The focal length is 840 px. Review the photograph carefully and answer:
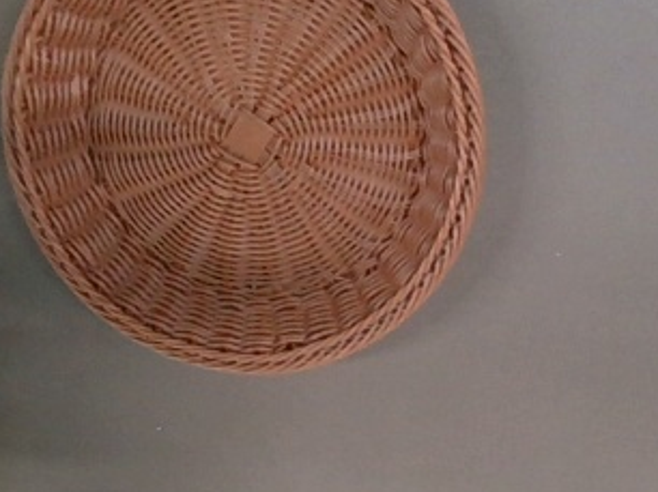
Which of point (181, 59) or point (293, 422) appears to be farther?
point (293, 422)

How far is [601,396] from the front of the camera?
1.886 ft

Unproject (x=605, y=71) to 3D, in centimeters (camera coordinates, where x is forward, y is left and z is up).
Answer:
(51.7, -17.1, 10.7)

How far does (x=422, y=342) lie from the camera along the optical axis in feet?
1.904

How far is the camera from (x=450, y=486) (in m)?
0.609

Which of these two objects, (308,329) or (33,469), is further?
(33,469)

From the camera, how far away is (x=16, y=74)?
0.514m

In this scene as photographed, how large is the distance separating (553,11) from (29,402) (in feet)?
1.525

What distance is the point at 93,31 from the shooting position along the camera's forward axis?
0.531m

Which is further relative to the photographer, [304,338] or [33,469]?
[33,469]

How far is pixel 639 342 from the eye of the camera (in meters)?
0.561

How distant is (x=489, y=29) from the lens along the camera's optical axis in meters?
0.519

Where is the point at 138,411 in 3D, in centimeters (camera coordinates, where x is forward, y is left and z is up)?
(62.5, 14.2, -12.5)

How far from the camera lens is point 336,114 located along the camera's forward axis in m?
0.533

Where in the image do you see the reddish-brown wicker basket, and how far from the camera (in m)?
[244,127], 0.544 m

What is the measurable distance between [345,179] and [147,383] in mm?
218

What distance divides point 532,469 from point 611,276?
0.157 metres

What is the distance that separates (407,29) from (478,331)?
210 mm
